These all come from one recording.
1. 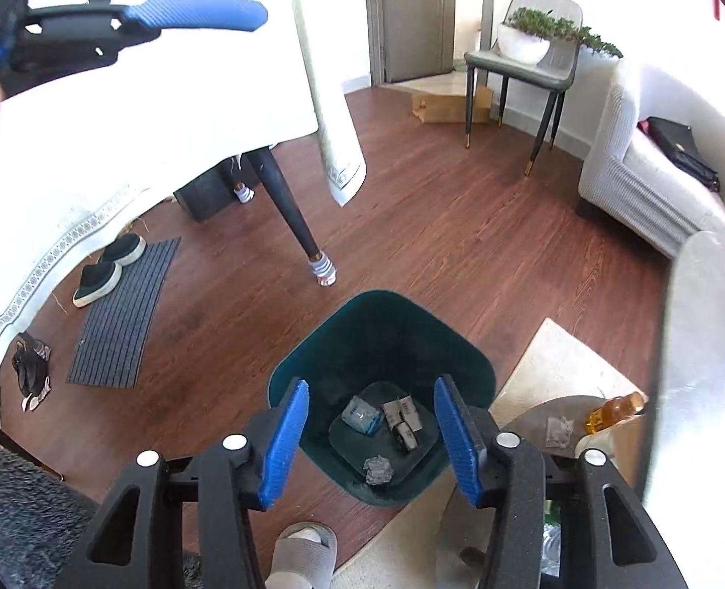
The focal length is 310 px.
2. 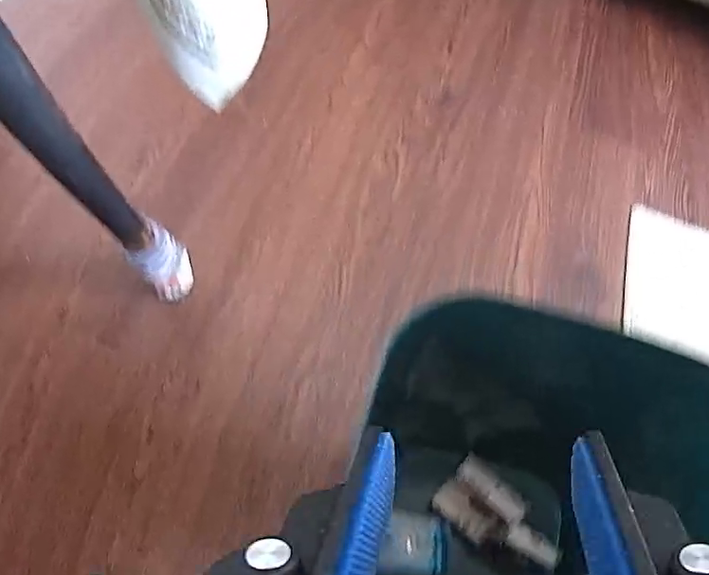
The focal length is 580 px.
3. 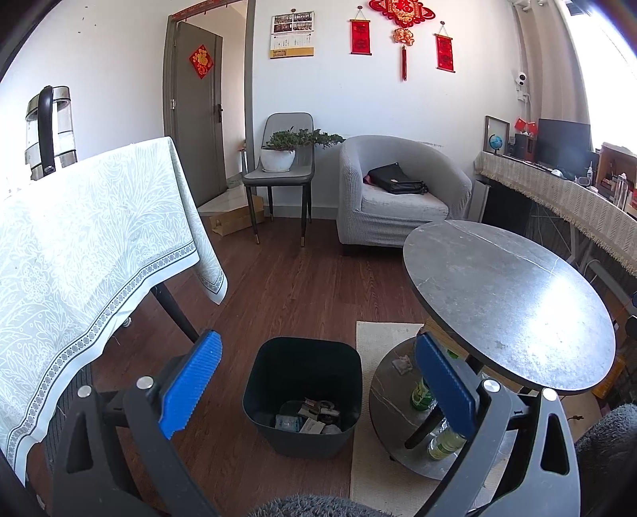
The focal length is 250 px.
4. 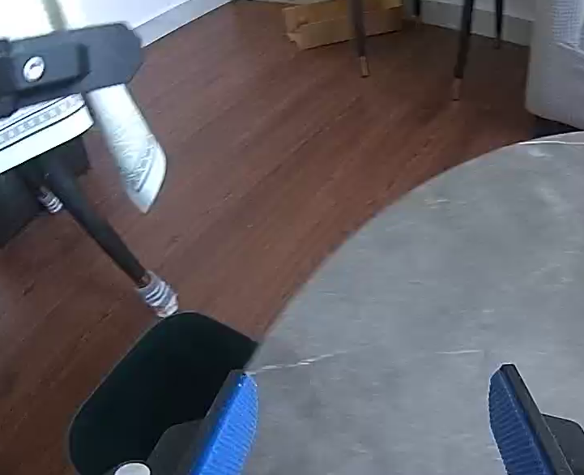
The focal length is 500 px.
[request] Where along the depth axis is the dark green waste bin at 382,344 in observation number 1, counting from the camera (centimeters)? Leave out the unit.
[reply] 50.2
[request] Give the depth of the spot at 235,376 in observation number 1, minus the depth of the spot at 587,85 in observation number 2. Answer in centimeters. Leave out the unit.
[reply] -15.5
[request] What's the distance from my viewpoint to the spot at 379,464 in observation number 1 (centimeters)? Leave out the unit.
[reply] 48.7
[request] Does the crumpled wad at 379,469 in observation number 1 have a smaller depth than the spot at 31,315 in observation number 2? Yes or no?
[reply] yes
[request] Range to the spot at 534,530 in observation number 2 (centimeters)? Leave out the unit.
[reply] 49.7
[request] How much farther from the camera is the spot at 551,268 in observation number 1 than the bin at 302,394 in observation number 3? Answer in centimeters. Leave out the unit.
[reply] 12.4
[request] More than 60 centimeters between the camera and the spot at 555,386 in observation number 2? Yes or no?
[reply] no
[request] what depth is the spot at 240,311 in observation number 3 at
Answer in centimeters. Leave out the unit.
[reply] 100.1
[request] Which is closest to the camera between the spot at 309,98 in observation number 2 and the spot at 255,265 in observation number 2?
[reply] spot at 255,265 in observation number 2
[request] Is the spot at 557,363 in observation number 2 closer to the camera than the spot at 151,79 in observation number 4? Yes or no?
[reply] yes
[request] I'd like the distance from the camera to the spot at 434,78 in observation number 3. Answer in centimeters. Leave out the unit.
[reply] 121.3
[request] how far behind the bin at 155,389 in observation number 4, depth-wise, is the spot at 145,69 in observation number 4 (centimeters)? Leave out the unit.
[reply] 120.1
